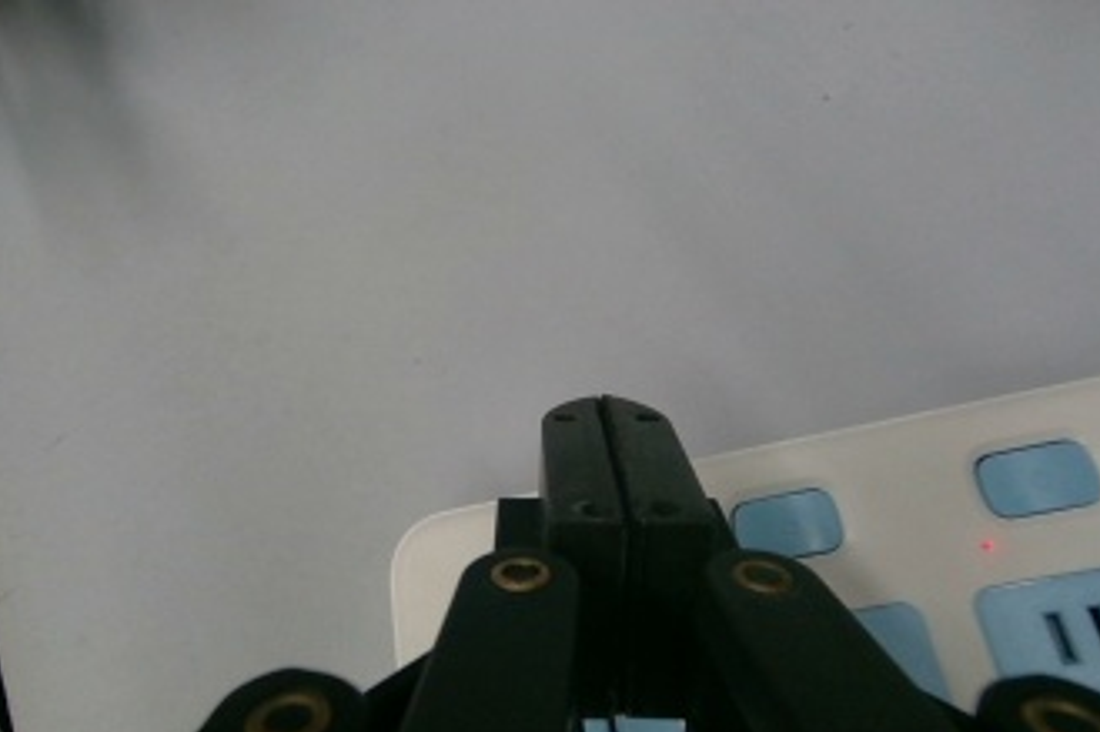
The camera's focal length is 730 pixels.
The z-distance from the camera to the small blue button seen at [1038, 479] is 0.12 meters.
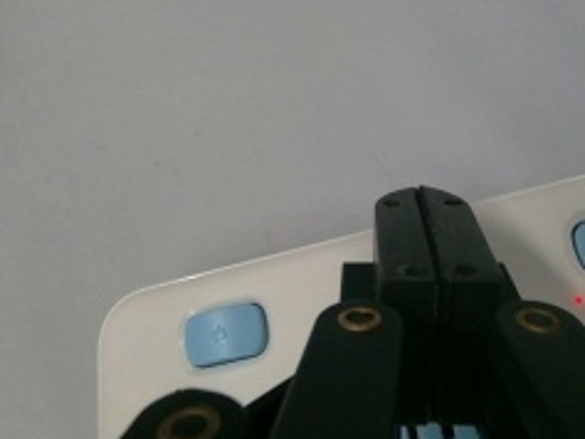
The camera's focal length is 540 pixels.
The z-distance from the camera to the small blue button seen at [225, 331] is 0.12 meters.
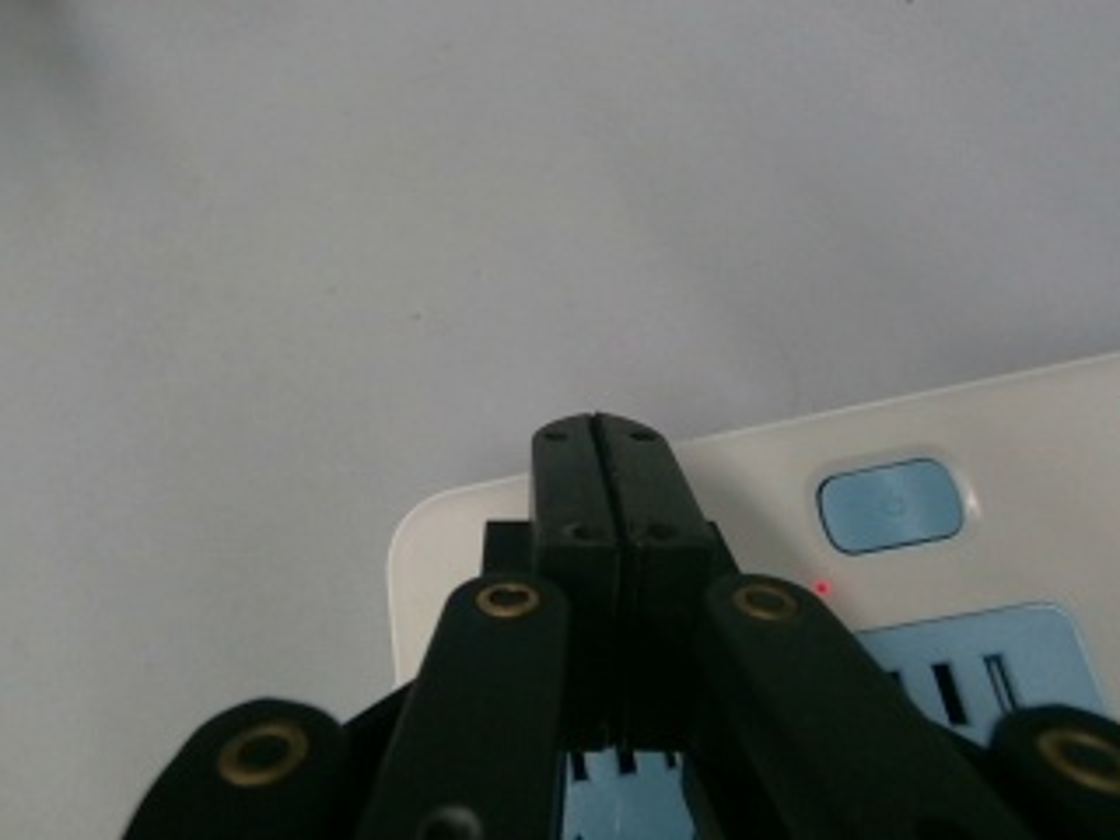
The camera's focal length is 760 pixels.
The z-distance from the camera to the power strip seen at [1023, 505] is 0.10 meters.
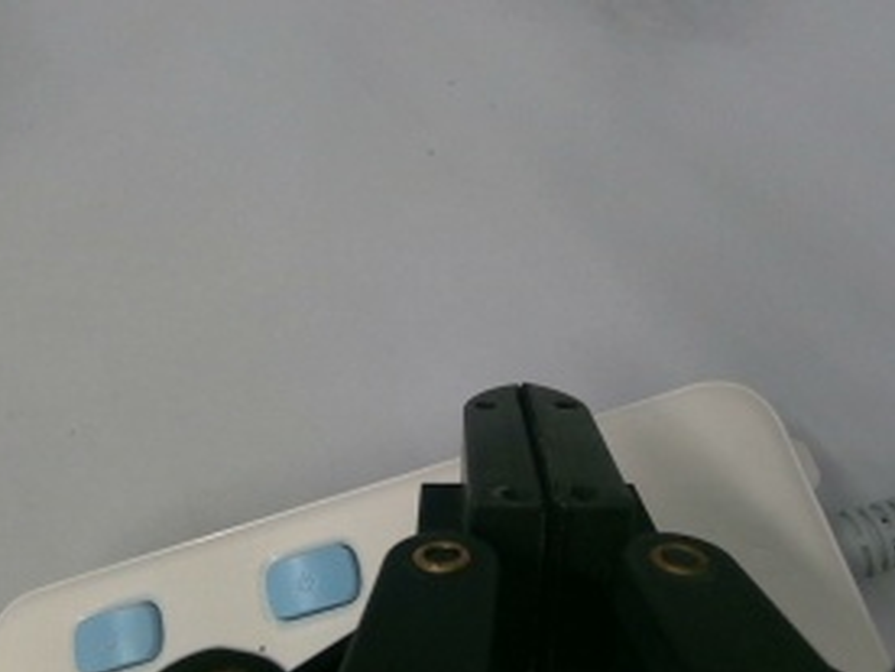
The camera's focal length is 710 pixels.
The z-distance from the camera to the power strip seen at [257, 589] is 0.14 meters.
